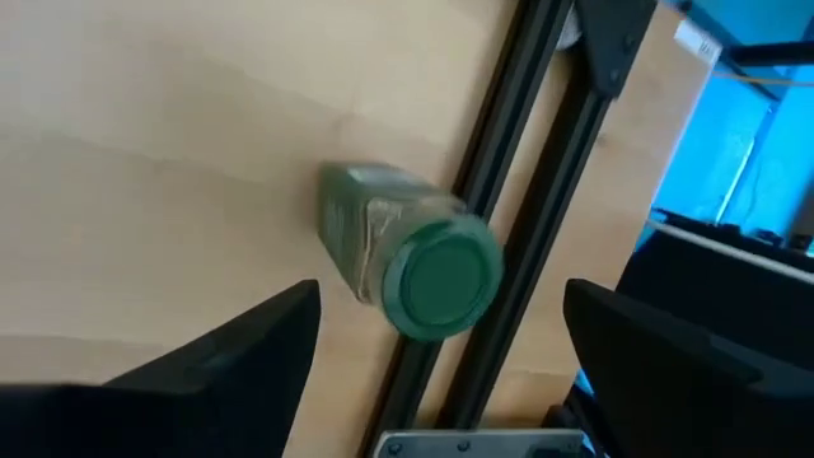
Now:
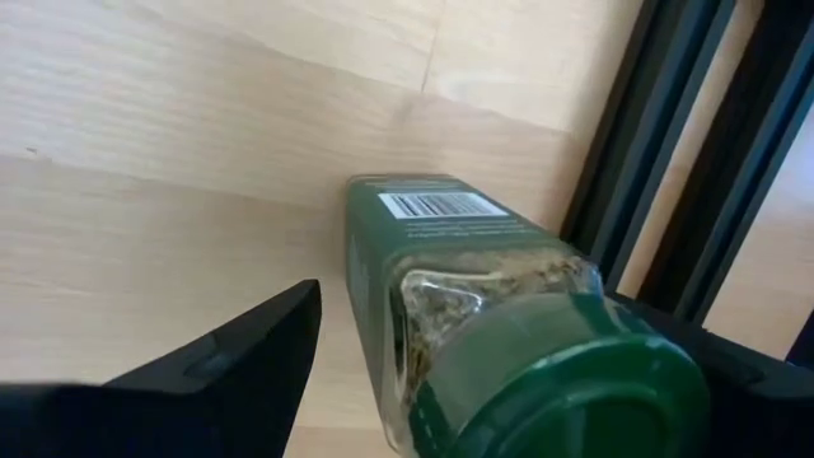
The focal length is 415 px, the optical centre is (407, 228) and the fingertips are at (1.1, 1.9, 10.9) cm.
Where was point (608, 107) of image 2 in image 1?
[472, 136]
